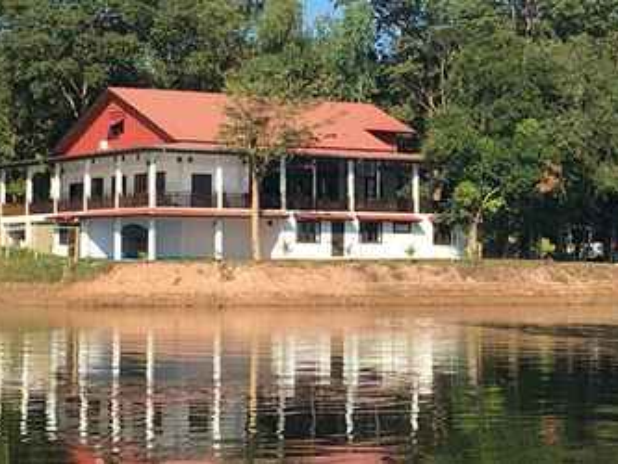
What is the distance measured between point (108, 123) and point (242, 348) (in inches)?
1353

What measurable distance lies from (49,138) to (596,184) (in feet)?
93.3

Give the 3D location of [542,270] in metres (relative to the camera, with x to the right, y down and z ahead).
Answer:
(10.28, 1.68, 61.78)

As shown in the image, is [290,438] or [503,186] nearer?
[290,438]

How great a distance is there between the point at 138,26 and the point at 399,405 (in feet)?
169

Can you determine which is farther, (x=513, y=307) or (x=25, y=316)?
(x=513, y=307)

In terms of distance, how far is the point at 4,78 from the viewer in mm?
68824

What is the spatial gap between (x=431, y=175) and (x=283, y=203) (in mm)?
8681

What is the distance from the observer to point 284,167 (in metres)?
64.5

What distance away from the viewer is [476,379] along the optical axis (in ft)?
90.0

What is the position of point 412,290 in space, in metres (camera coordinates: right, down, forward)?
(4.31, 2.43, 58.59)

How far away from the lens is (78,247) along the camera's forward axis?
64.6 metres

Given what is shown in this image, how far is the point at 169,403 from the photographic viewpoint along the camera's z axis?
23431mm

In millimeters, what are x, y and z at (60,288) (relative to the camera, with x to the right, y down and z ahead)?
(-9400, 2148, 54653)

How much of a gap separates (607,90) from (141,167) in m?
22.5

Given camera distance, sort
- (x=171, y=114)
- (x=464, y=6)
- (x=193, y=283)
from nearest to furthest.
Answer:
(x=193, y=283), (x=171, y=114), (x=464, y=6)

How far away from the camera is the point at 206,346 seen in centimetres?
3522

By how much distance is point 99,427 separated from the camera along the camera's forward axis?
2068 cm

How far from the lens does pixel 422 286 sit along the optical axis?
58.9m

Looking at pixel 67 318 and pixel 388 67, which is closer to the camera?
pixel 67 318

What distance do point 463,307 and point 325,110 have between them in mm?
18086

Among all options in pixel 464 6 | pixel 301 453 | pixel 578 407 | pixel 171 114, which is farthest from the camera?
pixel 464 6

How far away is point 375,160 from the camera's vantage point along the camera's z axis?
67.3m
